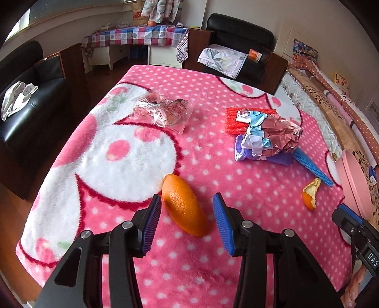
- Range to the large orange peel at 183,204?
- 5 inches
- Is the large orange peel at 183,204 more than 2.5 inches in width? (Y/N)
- N
